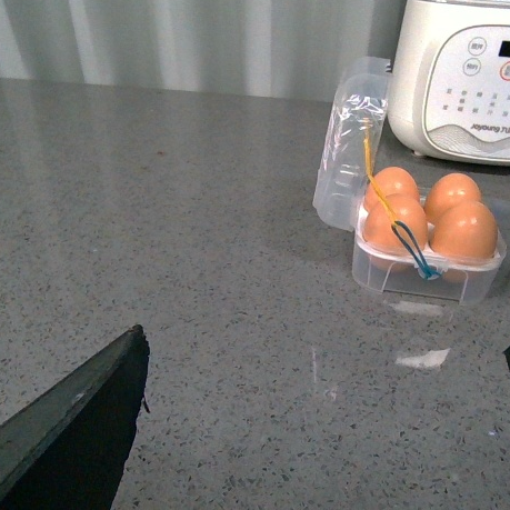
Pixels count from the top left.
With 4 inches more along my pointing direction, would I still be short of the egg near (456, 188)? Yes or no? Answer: yes
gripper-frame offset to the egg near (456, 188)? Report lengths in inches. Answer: It's 4.5 inches to the right, 2.1 inches down and 8.8 inches forward in the gripper's frame.
